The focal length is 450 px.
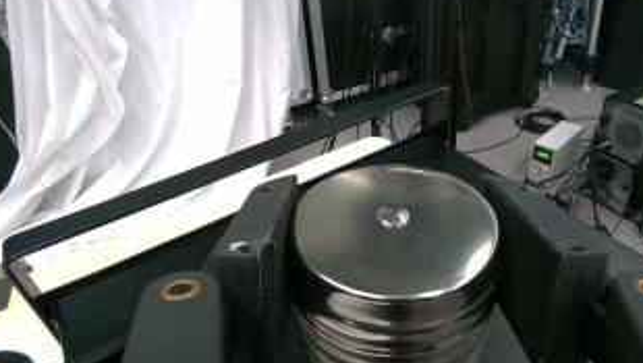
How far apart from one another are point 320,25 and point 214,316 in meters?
1.805

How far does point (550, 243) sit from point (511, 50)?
6.291 ft

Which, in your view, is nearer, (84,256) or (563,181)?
(84,256)

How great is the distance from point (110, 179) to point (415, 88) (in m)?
1.600

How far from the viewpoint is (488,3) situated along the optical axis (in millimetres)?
1592

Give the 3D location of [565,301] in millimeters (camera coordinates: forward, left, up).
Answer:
(68, -38, -19)

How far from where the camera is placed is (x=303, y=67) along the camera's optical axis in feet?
6.058

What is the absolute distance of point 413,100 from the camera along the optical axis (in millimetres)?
241

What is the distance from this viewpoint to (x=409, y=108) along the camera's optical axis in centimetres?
25.9

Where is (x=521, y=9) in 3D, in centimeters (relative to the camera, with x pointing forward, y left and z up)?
(168.1, -76.8, 66.0)

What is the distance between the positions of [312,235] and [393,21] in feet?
6.371

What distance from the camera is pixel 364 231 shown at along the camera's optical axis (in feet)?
0.255

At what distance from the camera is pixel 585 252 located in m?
0.066

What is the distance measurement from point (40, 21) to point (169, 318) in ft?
5.075

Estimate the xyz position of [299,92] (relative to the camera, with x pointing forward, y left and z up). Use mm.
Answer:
(1889, 86, 371)

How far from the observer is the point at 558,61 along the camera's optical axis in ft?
6.937

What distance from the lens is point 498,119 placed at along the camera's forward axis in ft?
6.310

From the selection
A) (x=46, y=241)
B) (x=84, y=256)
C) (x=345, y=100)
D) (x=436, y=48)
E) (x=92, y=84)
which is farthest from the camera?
(x=345, y=100)

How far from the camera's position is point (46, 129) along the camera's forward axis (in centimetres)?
141.3

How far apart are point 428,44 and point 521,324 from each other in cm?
118.3

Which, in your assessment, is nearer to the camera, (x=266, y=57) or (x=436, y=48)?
(x=436, y=48)

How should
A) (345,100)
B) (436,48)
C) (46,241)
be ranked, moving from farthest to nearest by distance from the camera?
(345,100) > (436,48) > (46,241)

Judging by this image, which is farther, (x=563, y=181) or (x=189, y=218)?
(x=563, y=181)
